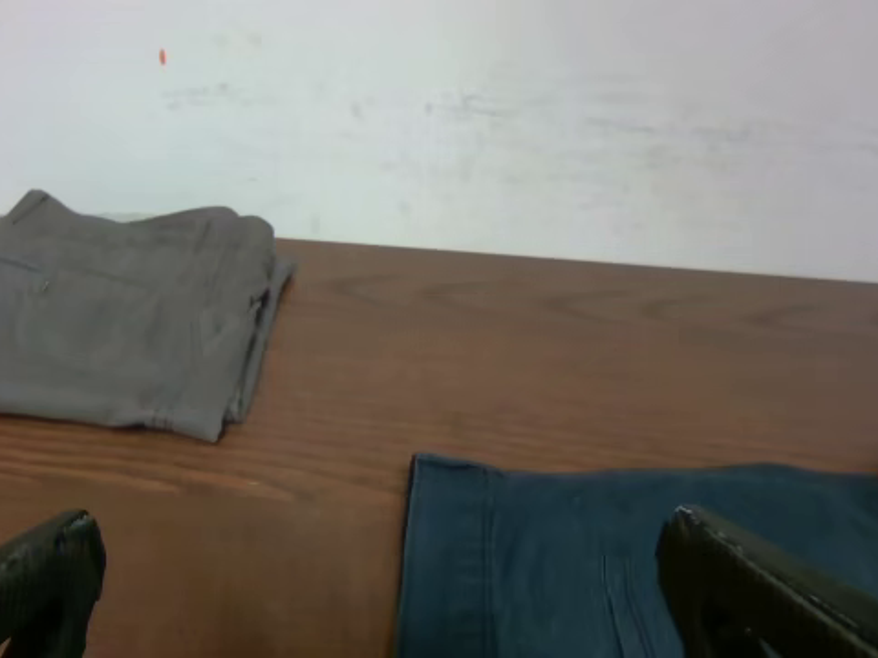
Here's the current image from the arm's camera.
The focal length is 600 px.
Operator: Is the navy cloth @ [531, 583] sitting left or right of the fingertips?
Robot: I'm going with right.
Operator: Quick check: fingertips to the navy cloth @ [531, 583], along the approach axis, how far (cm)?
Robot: About 12.9 centimetres.
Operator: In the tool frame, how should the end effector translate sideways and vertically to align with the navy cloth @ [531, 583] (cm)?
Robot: Shift 7.1 centimetres right and 16.0 centimetres down.
